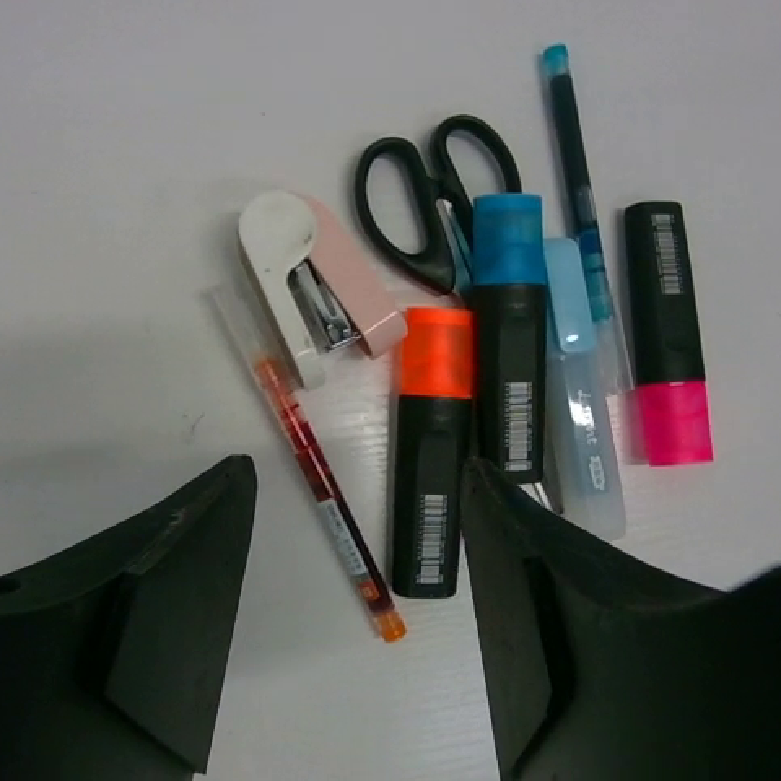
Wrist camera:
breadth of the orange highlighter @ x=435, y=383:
0.025 metres.
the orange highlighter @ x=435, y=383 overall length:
0.103 metres.
